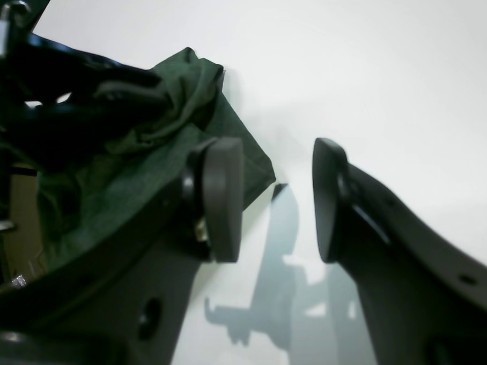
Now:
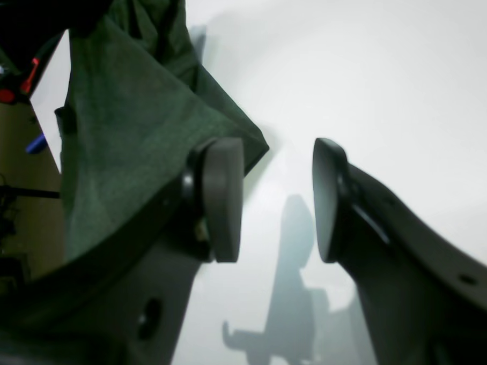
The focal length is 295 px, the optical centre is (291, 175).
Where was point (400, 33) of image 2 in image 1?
[434, 78]
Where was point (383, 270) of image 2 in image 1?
on the gripper
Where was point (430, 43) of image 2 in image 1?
[465, 95]
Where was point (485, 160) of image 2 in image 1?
out of view
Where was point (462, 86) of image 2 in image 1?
out of view
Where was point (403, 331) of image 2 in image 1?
on the gripper
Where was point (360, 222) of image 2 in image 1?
on the gripper
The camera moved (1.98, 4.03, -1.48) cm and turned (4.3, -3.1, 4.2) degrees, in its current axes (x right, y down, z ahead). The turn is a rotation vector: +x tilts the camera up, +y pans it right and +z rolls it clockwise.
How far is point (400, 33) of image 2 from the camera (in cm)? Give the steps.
Same point in image 1: (434, 78)
Lens distortion: small
With the camera's turn undone = (434, 78) rotated by (-4.3, 3.1, -4.2) degrees = (444, 89)
Parallax in y = 89 - 33 = 56 px
Pixels from centre = 89 - 175 = -86 px
Depth = (focal length · move down - pixels from centre · move ahead) / parallax = (295 · 4.03 - (-86) · (-1.48)) / 56 = (1188.85 - 127.28) / 56 = 1061.57 / 56 = 19.0 cm
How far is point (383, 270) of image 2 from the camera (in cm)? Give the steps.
Same point in image 1: it moves with the camera, so can't triangulate
Depth by eye ≈ 7.1 cm
